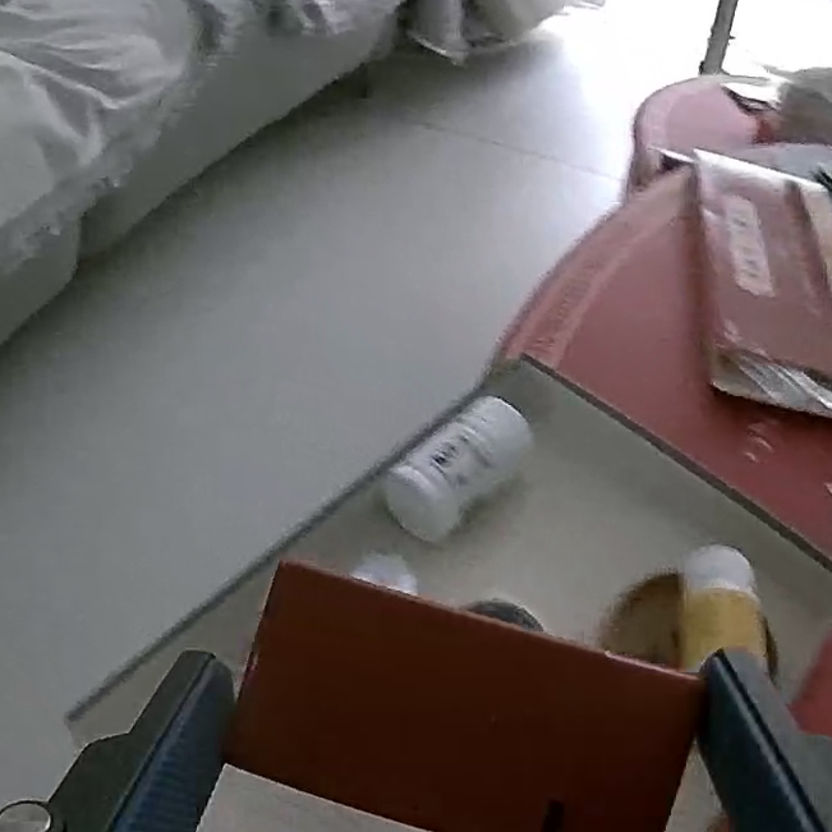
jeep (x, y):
can't see any jeep
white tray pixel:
column 611, row 472
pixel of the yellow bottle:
column 720, row 612
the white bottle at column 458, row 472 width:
41 millimetres
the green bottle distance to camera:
not found
